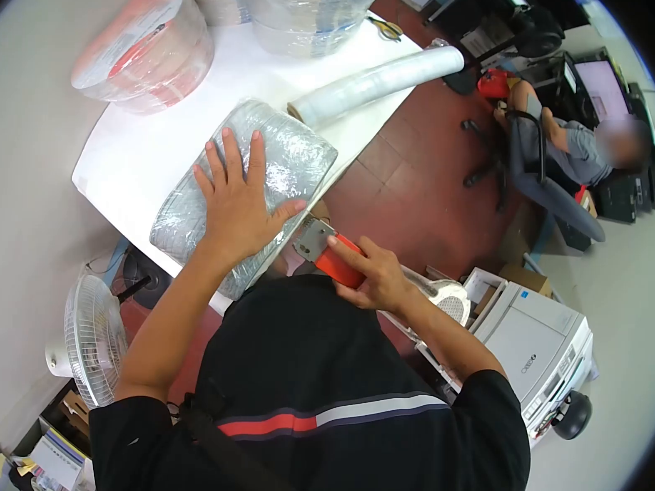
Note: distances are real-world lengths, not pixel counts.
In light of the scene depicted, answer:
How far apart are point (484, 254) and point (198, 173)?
1.771m

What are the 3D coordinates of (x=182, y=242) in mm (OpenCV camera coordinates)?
(-213, -7, 333)

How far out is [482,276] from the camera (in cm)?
143.5

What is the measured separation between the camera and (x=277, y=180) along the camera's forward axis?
1.112 ft

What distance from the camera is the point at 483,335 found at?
1080mm

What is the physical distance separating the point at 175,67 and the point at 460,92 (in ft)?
5.420

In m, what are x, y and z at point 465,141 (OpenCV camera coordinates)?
(0.879, -0.656, 1.337)

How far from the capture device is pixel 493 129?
1.351 meters

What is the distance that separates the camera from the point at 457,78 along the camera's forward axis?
1262 millimetres

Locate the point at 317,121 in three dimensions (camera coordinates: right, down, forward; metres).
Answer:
(-0.015, -0.249, 0.471)

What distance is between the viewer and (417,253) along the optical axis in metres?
1.427

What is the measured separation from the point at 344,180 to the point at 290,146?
3.263 ft

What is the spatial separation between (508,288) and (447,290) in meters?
0.475

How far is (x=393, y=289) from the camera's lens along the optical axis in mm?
367

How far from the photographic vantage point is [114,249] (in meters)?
0.891

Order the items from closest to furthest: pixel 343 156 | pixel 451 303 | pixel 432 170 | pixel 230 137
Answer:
pixel 230 137, pixel 343 156, pixel 451 303, pixel 432 170

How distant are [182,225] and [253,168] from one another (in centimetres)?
13.2

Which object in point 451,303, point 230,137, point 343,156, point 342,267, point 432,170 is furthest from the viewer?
point 432,170

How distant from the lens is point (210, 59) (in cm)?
44.0

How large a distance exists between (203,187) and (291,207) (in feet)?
0.422

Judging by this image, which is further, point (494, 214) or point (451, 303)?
point (494, 214)

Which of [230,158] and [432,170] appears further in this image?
[432,170]

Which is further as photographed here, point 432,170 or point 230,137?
point 432,170
